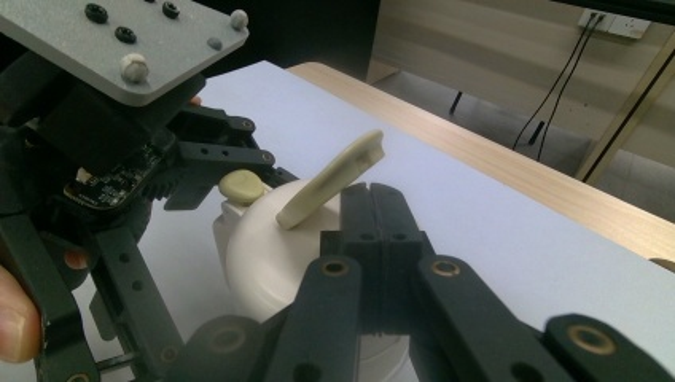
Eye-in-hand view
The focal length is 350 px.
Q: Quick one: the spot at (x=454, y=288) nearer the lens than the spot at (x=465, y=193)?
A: yes
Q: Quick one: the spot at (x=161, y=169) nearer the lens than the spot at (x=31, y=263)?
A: no
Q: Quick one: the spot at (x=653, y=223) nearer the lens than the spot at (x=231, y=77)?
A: yes
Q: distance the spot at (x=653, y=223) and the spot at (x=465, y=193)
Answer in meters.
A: 0.197
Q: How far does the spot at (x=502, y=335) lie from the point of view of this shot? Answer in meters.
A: 0.059
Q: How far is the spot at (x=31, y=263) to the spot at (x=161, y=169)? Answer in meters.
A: 0.054
